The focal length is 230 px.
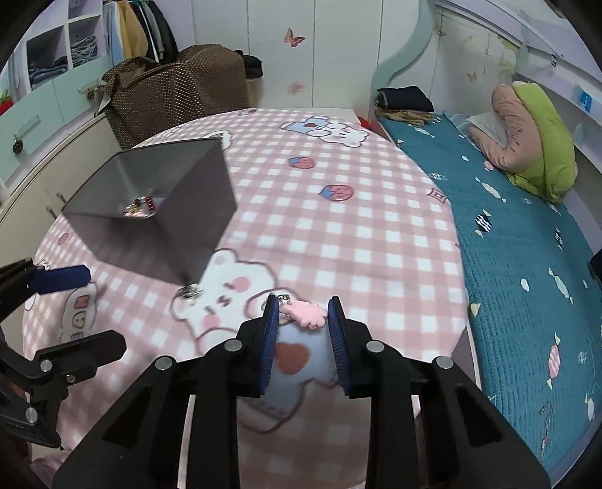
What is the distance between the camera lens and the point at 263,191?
0.723 feet

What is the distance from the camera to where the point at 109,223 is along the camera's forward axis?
0.365 ft

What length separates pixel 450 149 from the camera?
0.898 meters

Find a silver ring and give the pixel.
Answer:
[189, 291]

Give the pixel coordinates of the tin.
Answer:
[150,214]

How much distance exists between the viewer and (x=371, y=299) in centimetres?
14.3

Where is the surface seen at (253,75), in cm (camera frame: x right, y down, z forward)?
(-26.6, -95.2, 104.3)

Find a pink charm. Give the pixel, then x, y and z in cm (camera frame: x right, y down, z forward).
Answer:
[307,313], at (0.4, 4.0, 12.9)

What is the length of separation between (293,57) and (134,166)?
1368 mm

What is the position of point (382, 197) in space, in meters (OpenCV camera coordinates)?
(0.078, -0.045, 0.210)

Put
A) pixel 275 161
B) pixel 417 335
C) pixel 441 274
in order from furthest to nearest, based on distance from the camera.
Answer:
pixel 275 161 > pixel 441 274 > pixel 417 335

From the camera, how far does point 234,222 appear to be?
0.194 meters

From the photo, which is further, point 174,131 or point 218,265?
point 174,131

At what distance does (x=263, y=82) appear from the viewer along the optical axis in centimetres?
119.3

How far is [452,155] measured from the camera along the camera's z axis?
856 millimetres

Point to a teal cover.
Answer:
(526,233)

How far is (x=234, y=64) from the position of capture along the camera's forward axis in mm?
785

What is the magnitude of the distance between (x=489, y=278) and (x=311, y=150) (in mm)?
542

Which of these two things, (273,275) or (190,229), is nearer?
(190,229)

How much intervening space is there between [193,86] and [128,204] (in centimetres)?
65.8

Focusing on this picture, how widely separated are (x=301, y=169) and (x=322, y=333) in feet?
0.580
